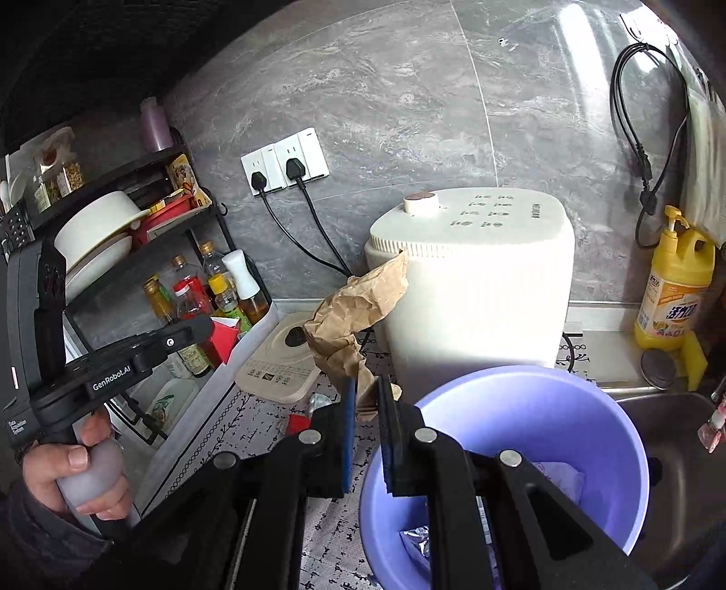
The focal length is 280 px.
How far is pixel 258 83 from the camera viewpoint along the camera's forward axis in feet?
1.126

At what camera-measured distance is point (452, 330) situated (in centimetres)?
22.5

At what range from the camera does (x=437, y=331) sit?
23.6cm

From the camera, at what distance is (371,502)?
0.462 feet

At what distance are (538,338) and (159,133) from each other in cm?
73.6

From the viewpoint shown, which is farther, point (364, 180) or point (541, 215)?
point (364, 180)

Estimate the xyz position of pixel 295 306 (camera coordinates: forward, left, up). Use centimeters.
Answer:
(63.6, 15.6, 1.2)

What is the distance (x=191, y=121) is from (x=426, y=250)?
2.005 ft

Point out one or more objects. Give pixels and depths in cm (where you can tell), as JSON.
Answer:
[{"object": "purple bucket", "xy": [608, 454]}, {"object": "crumpled brown paper", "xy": [354, 313], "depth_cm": 15.8}]

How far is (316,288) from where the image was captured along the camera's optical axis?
0.589 m

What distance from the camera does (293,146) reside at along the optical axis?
401 mm

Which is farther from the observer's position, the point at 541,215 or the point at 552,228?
the point at 541,215

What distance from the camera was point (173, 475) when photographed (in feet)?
1.133

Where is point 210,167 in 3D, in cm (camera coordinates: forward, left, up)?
(48.7, 33.5, 31.6)

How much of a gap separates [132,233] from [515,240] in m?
0.571

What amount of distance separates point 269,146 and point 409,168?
0.251 m

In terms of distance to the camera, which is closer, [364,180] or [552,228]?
[552,228]

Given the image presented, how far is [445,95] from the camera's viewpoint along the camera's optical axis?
0.283m
